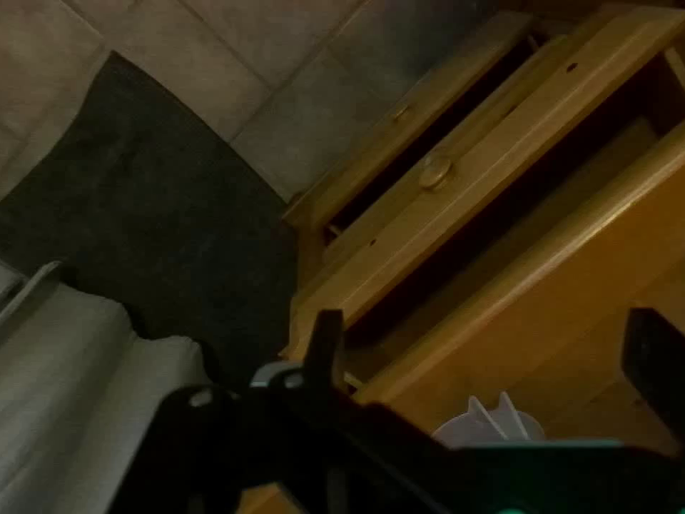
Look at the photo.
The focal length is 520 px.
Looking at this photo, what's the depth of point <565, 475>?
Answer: 85 millimeters
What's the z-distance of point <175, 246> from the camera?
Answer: 1371 millimeters
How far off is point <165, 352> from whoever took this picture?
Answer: 1322 millimeters
